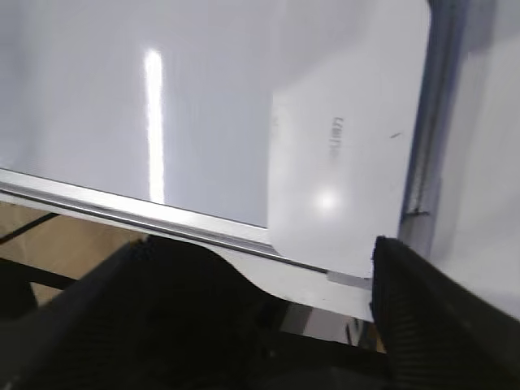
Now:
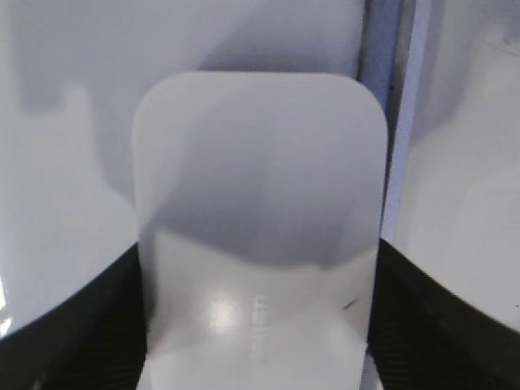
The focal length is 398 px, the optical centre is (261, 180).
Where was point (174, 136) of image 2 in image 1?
[303, 16]
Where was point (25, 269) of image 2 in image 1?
[209, 117]
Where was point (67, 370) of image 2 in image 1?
on the gripper
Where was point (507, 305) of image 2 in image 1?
out of view
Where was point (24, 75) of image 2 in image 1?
out of view
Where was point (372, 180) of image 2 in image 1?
[421, 50]
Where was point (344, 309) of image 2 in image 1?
[391, 137]
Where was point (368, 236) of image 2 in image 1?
[414, 89]
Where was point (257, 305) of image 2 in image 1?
[335, 128]
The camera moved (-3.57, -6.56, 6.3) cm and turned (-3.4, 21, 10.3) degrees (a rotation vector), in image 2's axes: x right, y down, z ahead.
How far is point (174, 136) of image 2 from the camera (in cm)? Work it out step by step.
Same point in image 1: (303, 16)
Lens distortion: small
With the camera's turn undone = (303, 16) rotated by (3.4, -21, -10.3) degrees = (119, -12)
Parallax in y = -12 - 136 = -148 px
Pixels from centre = -12 - 180 = -192 px
Depth = (focal length · move down - pixels from centre · move ahead) / parallax = (398 · (-6.56) - (-192) · 6.3) / (-148) = (-2610.88 - (-1209.6)) / (-148) = -1401.28 / (-148) = 9.5 cm
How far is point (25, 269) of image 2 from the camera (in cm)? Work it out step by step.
Same point in image 1: (209, 117)
Lens distortion: small
With the camera's turn undone = (209, 117) rotated by (3.4, -21, -10.3) degrees = (29, 109)
Parallax in y = 109 - 269 = -160 px
Pixels from centre = 109 - 180 = -71 px
Depth = (focal length · move down - pixels from centre · move ahead) / parallax = (398 · (-6.56) - (-71) · 6.3) / (-160) = (-2610.88 - (-447.3)) / (-160) = -2163.58 / (-160) = 13.5 cm
